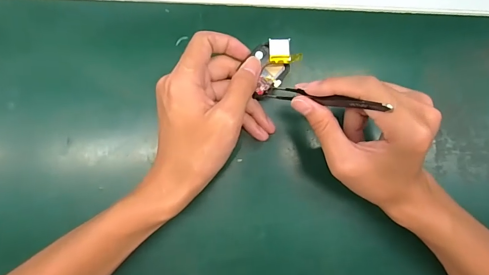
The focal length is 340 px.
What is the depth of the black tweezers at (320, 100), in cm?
26.9
